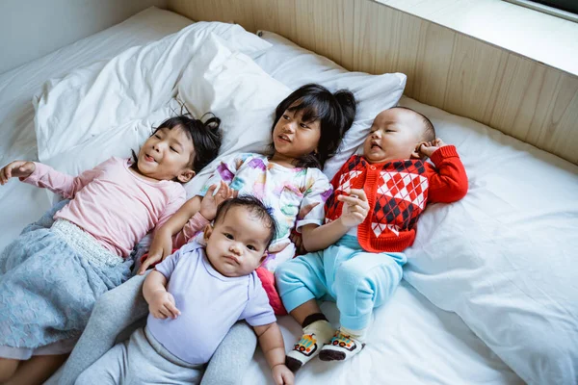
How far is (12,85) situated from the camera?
6.72 ft

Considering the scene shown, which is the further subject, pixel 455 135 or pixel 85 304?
pixel 455 135

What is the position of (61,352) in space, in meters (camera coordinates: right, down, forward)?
(-0.56, 0.40, 1.17)

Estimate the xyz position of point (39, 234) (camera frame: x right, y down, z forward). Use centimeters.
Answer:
(-66, 11, 125)

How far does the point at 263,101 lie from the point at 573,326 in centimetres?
110

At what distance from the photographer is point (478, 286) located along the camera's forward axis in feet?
3.58

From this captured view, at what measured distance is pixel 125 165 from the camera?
1463 millimetres

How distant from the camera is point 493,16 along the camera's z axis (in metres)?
1.48

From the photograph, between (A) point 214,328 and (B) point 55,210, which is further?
(B) point 55,210

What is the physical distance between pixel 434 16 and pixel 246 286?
1.00 m

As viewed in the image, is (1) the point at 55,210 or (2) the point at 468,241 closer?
(2) the point at 468,241

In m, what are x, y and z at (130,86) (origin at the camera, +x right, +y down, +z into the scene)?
(-0.60, -0.41, 1.79)

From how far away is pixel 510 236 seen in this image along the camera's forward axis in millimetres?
1114

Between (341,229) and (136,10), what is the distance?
1919 mm

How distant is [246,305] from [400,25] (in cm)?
102

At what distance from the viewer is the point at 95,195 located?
1354 millimetres

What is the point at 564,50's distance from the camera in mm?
1299

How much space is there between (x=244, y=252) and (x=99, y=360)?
0.40 metres

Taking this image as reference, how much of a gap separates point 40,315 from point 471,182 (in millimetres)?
1133

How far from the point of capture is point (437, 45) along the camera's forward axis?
1.46 metres

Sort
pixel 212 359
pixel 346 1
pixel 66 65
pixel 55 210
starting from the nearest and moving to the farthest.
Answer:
pixel 212 359, pixel 55 210, pixel 346 1, pixel 66 65

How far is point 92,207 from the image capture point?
1332mm

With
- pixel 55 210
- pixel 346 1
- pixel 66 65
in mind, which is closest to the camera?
pixel 55 210
